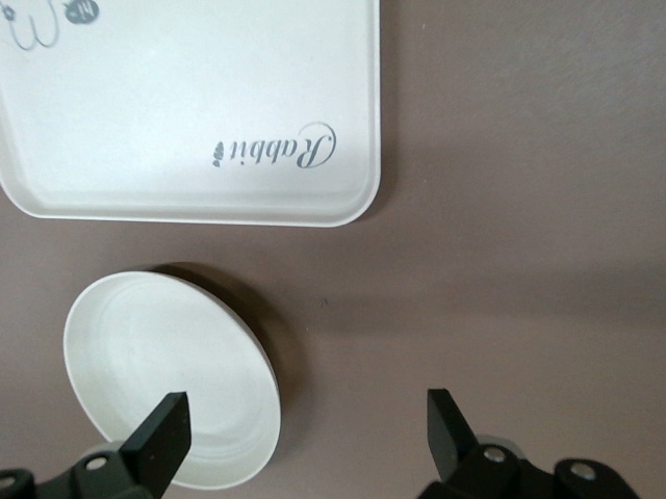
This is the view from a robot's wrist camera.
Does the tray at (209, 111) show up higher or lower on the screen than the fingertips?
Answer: Higher
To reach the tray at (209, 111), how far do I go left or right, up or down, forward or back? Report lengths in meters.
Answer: left: 0.070 / up: 0.138 / forward: 0.114
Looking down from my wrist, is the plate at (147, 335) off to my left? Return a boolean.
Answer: True
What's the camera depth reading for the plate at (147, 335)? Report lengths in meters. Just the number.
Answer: 0.338
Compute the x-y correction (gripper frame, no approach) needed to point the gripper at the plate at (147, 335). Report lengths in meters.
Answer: left: 0.146 / down: 0.031
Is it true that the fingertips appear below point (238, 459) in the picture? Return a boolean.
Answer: False
